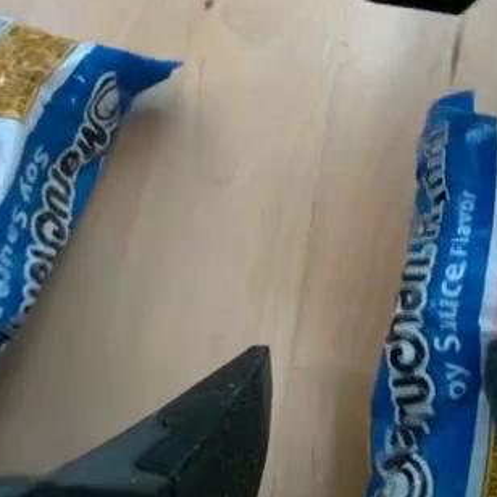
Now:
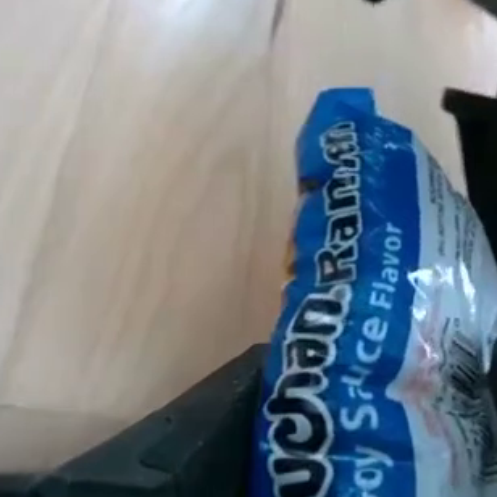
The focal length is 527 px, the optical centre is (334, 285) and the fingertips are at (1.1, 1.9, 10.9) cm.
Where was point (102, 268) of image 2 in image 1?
[344, 269]
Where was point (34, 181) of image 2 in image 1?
[298, 211]
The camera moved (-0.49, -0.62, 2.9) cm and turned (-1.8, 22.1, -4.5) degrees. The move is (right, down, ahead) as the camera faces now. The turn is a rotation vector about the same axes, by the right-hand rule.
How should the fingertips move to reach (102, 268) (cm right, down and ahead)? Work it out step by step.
Match in image 1: (344, 269)
Lens distortion: small
Without the rotation = (344, 269) rotated by (1.8, -22.1, 4.5) degrees = (134, 243)
Disparity in x = 134 - 102 = 32 px
Pixels from centre = 134 - 334 = -200 px
Depth = (focal length * move right - pixels from centre * move ahead) / disparity = (527 * (-0.49) - (-200) * 2.9) / 32 = (-258.23 - (-580)) / 32 = 321.77 / 32 = 10.1 cm
Right of the camera = (x - centre x) * depth / focal length = (102 - 334) * 10.1 / 527 = -4.4 cm
Down from the camera = (y - centre y) * depth / focal length = (268 - 285) * 10.1 / 527 = -0.3 cm
From the fingertips = (right, down, depth) - fingertips = (-4.4, -0.3, 10.1) - (1.1, 1.9, 10.9) = (-5.5, -2.2, -0.8) cm
Between the fingers? no
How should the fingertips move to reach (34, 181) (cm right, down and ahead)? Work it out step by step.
Match in image 1: (298, 211)
Lens distortion: too large to triangulate
Depth by eye: about 9.6 cm
Right of the camera = (x - centre x) * depth / focal length = (34 - 334) * 9.6 / 527 = -5.5 cm
Down from the camera = (y - centre y) * depth / focal length = (181 - 285) * 9.6 / 527 = -1.9 cm
From the fingertips = (right, down, depth) - fingertips = (-5.5, -1.9, 9.6) - (1.1, 1.9, 10.9) = (-6.6, -3.8, -1.3) cm
Between the fingers? no
